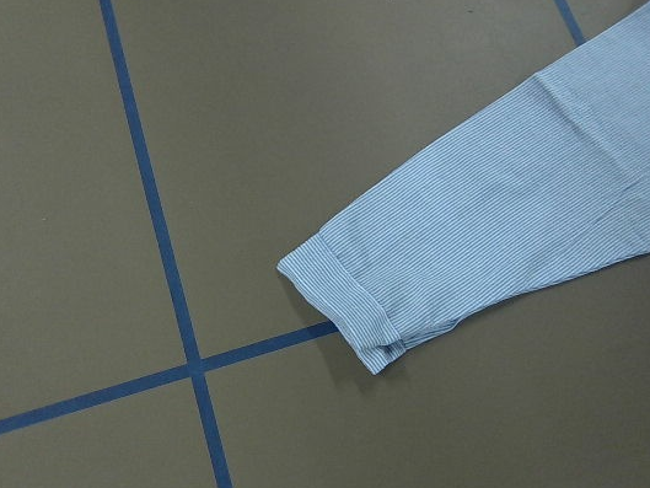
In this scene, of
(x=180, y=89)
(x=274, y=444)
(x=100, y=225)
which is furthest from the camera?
(x=180, y=89)

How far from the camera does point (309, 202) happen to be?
0.465m

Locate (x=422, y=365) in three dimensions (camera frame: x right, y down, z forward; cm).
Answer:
(7.3, 9.2, 43.0)

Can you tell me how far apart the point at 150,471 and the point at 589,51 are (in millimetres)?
506

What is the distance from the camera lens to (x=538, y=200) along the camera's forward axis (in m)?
0.472

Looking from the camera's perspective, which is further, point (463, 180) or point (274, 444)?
point (463, 180)

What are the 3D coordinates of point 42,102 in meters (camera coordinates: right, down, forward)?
(-0.236, -0.118, 0.481)

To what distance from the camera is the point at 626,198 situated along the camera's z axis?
1.566ft

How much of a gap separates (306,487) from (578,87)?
1.324 feet

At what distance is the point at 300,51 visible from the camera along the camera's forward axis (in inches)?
19.97

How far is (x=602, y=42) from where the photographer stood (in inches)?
20.56

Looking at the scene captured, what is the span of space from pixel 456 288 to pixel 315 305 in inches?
4.37

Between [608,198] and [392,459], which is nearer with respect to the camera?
[392,459]

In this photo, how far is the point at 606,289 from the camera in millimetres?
453

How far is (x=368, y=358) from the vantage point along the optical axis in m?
0.415

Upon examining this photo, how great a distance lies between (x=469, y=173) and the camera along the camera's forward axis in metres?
0.475

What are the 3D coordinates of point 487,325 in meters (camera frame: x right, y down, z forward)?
(0.126, 0.063, 0.441)

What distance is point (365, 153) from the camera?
0.480 meters

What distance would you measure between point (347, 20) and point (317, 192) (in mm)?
168

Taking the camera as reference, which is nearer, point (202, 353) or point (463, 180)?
point (202, 353)

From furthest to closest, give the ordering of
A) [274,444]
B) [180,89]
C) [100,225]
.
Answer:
1. [180,89]
2. [100,225]
3. [274,444]

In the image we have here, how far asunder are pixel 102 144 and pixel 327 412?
0.281 metres

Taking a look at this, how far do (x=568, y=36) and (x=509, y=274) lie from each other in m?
0.240
